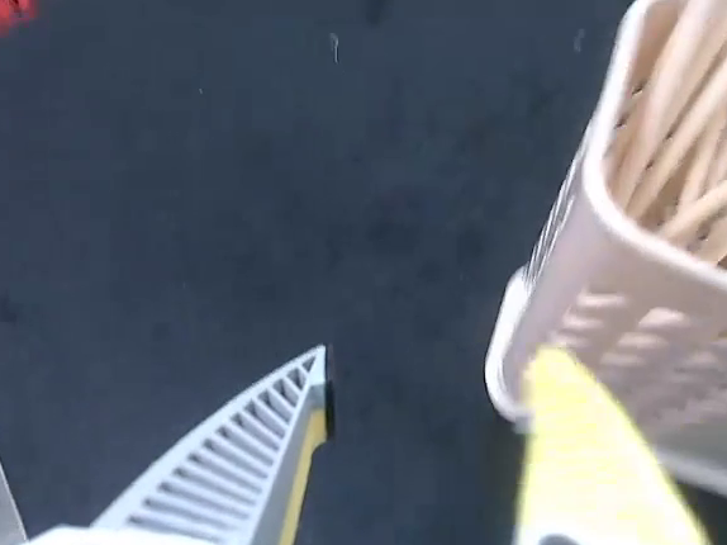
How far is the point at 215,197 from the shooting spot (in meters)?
0.322

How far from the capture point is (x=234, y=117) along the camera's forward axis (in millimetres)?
347

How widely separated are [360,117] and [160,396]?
0.628 feet

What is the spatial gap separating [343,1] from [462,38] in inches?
3.35

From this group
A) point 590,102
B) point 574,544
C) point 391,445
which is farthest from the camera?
point 590,102

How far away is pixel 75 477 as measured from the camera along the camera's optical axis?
258mm

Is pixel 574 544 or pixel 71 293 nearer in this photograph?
pixel 574 544

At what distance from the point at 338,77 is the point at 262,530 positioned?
0.316m

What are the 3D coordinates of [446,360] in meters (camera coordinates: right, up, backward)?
(0.040, -0.042, -0.274)

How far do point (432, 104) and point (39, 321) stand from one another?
0.247 meters

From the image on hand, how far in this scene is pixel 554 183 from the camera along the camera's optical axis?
1.042 feet

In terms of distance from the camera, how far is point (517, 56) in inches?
14.16

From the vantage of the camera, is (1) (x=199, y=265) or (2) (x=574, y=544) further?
(1) (x=199, y=265)

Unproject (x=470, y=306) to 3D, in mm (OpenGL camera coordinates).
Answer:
(53, -17, -287)

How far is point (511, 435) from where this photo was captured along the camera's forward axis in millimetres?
258

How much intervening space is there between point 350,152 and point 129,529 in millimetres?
275

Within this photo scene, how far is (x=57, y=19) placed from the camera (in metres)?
0.389

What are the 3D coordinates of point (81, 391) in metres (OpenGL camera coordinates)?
(-0.135, -0.057, -0.275)

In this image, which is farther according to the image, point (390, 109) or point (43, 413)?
point (390, 109)

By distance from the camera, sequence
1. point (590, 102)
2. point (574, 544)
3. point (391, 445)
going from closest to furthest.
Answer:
point (574, 544) < point (391, 445) < point (590, 102)

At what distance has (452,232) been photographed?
306mm

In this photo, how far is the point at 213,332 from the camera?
0.937 ft

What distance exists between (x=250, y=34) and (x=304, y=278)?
0.182 metres
